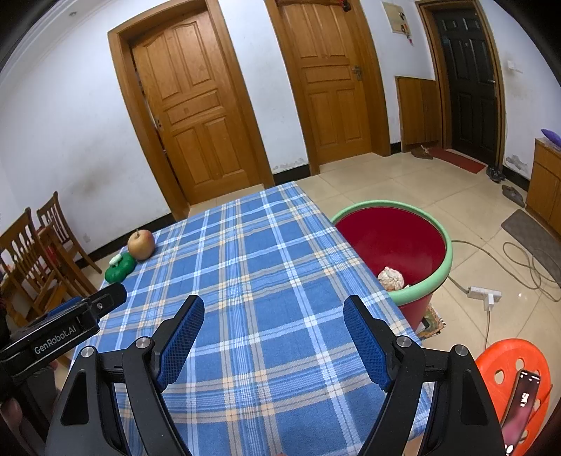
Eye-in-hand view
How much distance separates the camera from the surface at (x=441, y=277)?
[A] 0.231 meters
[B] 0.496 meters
[A]
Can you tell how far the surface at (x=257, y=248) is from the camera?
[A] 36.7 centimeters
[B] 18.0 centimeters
[A]
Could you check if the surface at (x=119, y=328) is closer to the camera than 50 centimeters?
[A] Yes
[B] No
[A]
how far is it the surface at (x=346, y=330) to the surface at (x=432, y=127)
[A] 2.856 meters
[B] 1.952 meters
[A]
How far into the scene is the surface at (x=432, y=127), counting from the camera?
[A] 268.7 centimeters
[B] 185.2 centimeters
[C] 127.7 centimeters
[B]
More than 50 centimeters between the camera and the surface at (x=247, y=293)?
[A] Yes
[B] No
[B]
